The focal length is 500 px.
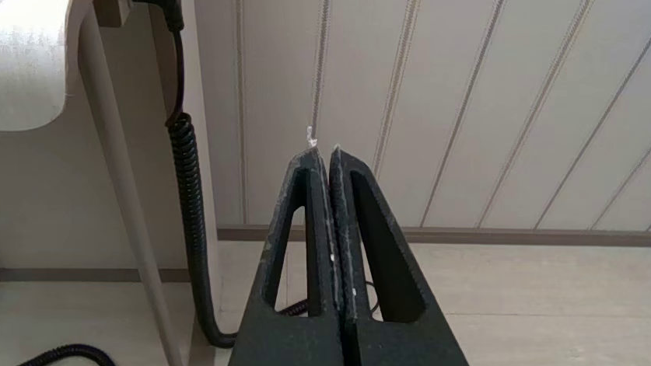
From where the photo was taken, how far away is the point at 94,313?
37.35 inches

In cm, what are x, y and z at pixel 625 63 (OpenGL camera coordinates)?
(49.0, 19.7, -85.7)

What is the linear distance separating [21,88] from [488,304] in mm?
1020

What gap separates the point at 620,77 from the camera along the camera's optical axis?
877 millimetres

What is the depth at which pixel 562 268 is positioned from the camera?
114.7 cm

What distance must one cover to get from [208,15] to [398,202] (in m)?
0.580

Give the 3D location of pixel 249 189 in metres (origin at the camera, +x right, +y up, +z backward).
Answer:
(-0.163, -0.010, -1.042)

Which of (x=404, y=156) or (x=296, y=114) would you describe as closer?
(x=296, y=114)

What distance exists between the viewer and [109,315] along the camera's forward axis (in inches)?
37.35

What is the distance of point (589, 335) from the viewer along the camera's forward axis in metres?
1.054

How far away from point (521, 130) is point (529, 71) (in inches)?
5.46

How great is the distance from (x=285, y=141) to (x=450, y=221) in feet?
1.510

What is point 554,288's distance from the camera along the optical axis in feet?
3.661

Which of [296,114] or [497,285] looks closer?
[296,114]

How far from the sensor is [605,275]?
1.144 m

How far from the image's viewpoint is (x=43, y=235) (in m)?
0.904

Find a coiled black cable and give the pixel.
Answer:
(188,212)
